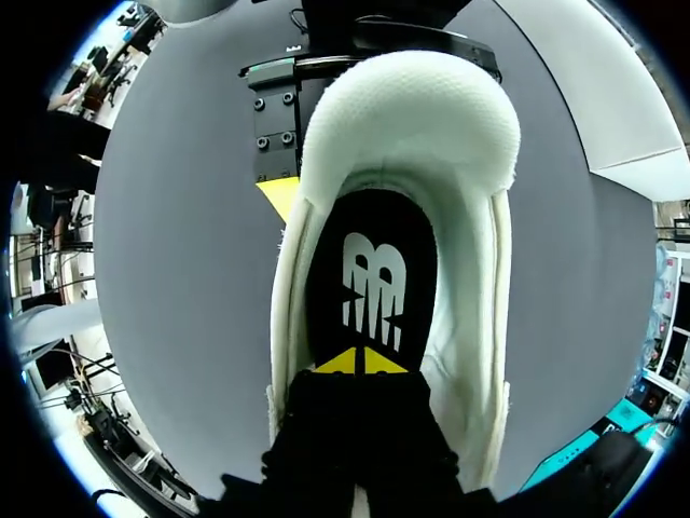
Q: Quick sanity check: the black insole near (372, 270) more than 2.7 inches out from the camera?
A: yes
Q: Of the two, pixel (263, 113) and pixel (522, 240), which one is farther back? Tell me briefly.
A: Looks like pixel (522, 240).
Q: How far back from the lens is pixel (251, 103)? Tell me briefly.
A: Somewhere near 5.5 inches.
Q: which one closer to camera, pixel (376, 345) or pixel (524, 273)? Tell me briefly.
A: Closer: pixel (376, 345)
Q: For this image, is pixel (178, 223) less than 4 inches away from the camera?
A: no
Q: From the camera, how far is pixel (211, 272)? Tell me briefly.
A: Around 5.9 inches.
